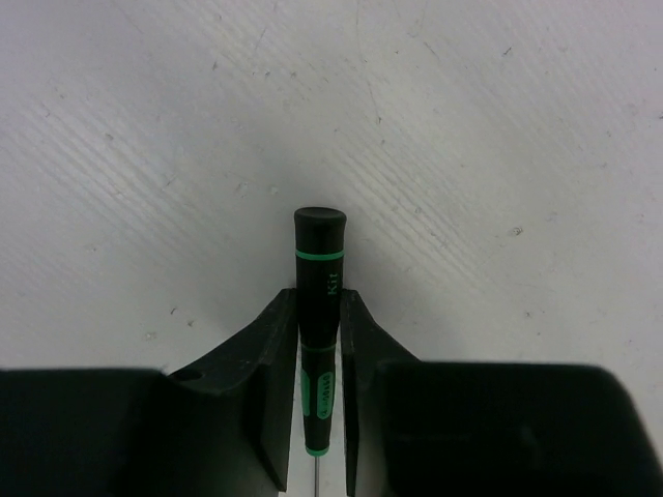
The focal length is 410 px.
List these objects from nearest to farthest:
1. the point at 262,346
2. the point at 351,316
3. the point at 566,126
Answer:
1. the point at 262,346
2. the point at 351,316
3. the point at 566,126

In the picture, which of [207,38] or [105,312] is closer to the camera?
[207,38]

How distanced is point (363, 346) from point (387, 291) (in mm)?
61

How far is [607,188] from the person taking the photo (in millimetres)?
146

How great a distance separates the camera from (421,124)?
0.443ft

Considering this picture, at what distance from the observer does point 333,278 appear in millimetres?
133

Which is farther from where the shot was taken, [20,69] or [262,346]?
[20,69]

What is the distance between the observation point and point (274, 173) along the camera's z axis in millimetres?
135

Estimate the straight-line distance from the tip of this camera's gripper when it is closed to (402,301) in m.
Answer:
0.032

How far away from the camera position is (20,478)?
0.029 metres

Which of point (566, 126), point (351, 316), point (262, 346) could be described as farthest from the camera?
point (566, 126)

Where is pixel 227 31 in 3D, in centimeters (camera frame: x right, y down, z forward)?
(-3.3, -6.8, 12.3)

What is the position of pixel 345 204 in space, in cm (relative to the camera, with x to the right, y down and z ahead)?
(0.4, -1.7, 14.0)

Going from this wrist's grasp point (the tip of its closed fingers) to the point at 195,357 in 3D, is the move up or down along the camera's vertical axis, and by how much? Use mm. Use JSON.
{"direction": "down", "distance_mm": 22}

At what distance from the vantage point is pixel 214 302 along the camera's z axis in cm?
14.6

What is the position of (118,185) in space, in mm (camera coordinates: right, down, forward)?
(-71, -23, 132)

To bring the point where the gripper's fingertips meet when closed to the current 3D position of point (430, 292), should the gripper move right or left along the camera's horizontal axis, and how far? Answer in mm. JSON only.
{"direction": "right", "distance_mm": 42}

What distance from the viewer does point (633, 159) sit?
0.473 ft

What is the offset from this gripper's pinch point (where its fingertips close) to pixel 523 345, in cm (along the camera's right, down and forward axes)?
(8.2, 2.0, 1.2)

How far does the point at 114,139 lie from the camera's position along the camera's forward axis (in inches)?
5.06

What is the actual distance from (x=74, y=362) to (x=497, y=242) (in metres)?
0.162

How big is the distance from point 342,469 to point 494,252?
0.110m

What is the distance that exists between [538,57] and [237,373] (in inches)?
5.30

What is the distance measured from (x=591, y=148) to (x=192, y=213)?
0.141m

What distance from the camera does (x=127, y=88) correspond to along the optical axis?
4.92 inches

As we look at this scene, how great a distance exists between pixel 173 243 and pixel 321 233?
0.054m
